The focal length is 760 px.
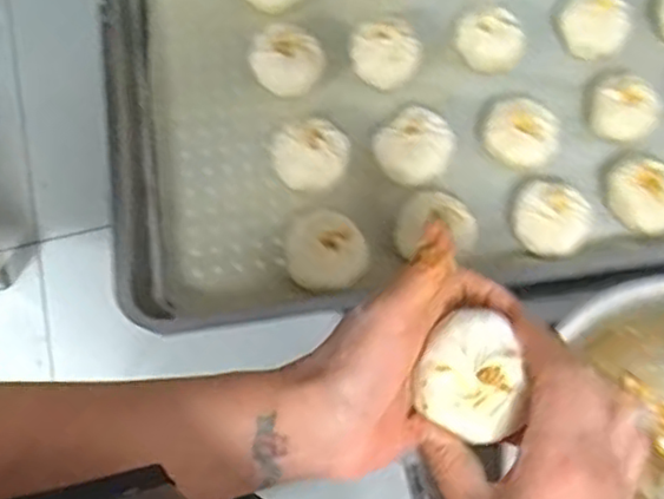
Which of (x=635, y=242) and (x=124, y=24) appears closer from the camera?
(x=635, y=242)

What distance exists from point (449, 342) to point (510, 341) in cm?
3.0

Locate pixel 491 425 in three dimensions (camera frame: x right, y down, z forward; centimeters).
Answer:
(7.9, 8.7, 37.6)

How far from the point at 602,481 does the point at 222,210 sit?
1.364 feet

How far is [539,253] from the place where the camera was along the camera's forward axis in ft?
2.01

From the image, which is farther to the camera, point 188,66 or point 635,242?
point 188,66

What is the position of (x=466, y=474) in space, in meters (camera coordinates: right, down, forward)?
(0.064, 0.107, 0.362)

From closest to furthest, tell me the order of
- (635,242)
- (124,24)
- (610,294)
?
1. (610,294)
2. (635,242)
3. (124,24)

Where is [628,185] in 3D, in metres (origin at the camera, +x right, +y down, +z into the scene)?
(0.244, -0.053, 0.619)

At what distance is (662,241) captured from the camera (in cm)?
61.7

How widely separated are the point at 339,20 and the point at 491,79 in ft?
0.51

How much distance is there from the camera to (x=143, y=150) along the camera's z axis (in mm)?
666

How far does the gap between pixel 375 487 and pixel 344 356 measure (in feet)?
3.29

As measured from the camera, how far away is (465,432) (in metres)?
0.38

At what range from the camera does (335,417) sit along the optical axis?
356mm

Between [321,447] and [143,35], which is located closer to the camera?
[321,447]

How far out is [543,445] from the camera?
0.33 metres

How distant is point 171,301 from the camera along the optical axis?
0.63 m

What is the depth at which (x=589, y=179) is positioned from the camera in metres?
0.67

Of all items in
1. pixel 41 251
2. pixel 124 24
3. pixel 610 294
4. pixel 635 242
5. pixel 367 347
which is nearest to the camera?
pixel 367 347

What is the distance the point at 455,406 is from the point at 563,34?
0.44 meters

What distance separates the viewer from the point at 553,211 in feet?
1.98

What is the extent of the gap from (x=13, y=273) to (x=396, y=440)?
1267 mm
